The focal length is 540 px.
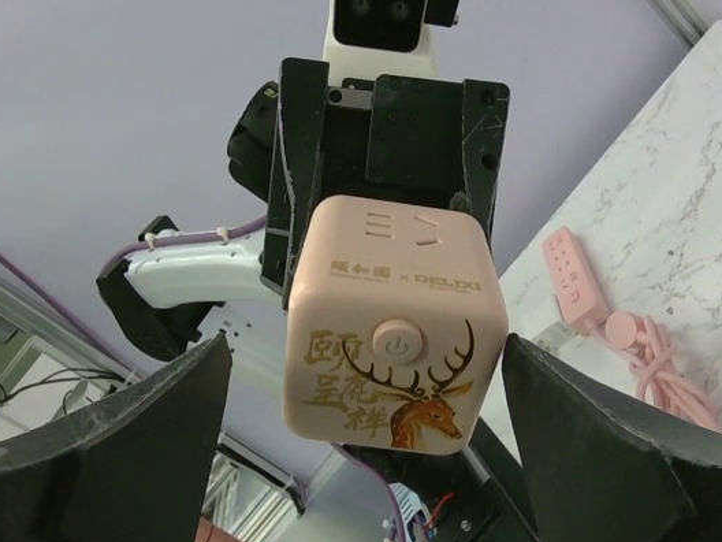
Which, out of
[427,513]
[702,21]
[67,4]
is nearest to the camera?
[427,513]

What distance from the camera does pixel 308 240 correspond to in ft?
0.503

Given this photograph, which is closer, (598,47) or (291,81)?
(291,81)

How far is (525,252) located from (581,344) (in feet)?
0.903

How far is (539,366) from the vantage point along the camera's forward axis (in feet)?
0.385

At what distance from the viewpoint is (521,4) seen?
2.749 ft

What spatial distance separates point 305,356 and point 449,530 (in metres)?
0.498

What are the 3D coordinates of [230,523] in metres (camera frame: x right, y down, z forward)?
(-0.255, 0.493, 1.041)

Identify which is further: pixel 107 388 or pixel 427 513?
pixel 107 388

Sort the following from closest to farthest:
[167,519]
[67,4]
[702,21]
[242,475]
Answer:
[167,519]
[67,4]
[702,21]
[242,475]

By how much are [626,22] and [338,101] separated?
0.830 m

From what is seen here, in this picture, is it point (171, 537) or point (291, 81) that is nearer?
point (171, 537)

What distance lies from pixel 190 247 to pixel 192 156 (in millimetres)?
381

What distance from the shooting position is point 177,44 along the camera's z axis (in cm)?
77.4

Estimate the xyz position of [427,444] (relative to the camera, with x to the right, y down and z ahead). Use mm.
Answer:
(19, 50, 155)

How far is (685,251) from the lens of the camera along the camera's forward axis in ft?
1.829

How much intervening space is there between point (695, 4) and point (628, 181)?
1.179 feet

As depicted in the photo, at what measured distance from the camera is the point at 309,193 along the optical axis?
0.675ft

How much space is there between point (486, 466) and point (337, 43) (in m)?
0.496

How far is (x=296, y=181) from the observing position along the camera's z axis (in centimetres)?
20.9

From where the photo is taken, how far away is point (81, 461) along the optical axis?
0.074 metres

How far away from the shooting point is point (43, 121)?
30.42 inches

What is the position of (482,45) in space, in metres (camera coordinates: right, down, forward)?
(0.192, -0.357, 0.843)
